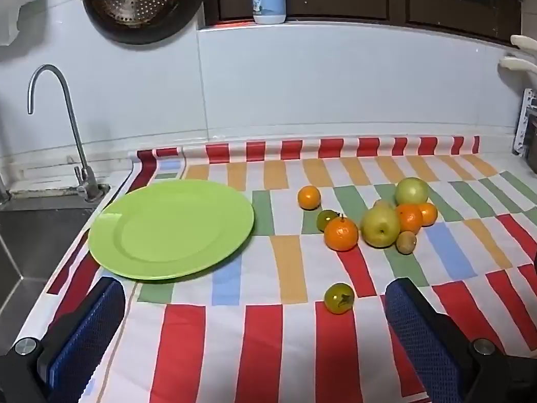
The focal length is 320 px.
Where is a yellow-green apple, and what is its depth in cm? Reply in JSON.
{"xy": [380, 227], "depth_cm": 34.1}
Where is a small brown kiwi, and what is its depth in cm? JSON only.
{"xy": [406, 241], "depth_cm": 33.4}
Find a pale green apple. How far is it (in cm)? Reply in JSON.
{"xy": [410, 192], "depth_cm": 39.9}
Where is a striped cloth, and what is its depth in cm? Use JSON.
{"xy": [248, 360], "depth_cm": 24.3}
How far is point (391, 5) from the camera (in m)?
0.52
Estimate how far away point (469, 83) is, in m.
0.53
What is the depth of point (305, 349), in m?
0.25
